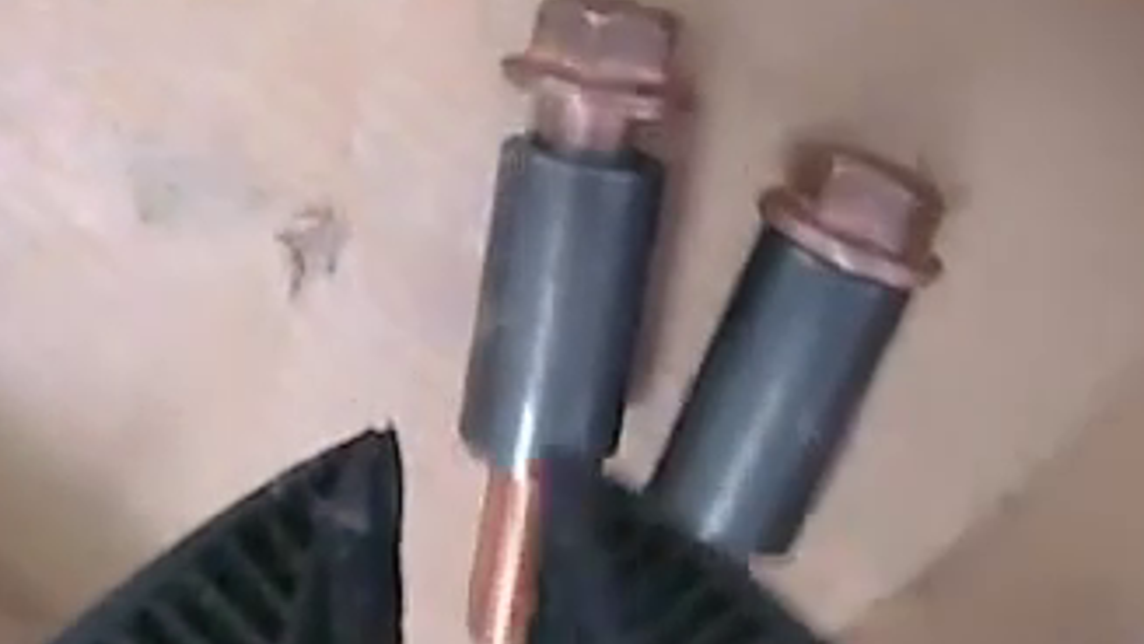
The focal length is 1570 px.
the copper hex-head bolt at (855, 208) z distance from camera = 16.1 cm
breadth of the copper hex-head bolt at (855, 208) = 1.2 cm
